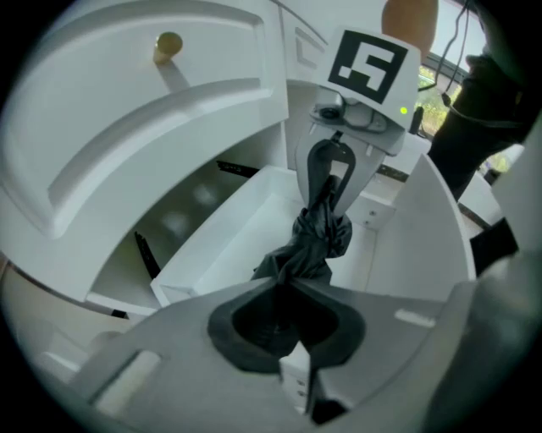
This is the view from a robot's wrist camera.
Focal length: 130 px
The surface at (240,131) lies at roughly 0.159 m from the camera.
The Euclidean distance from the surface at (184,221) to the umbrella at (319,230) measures 0.728 m.
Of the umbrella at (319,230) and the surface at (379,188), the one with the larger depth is the surface at (379,188).
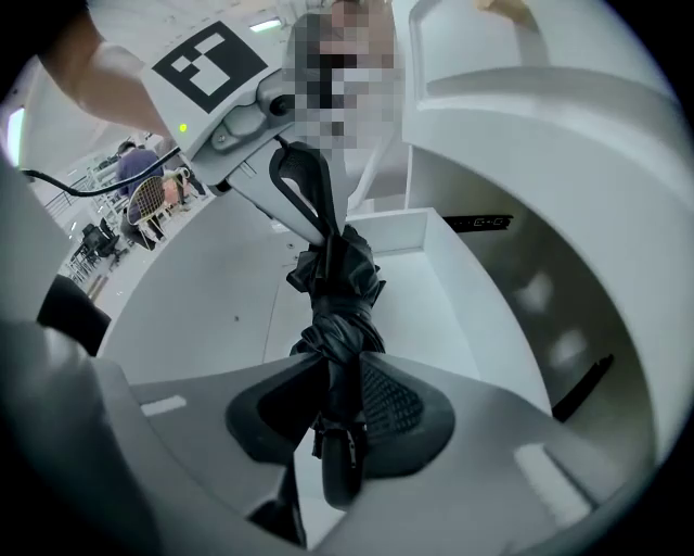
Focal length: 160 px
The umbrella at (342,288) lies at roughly 0.136 m from the camera.
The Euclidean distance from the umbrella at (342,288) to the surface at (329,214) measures 0.064 m.
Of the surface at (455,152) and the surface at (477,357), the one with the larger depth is the surface at (477,357).
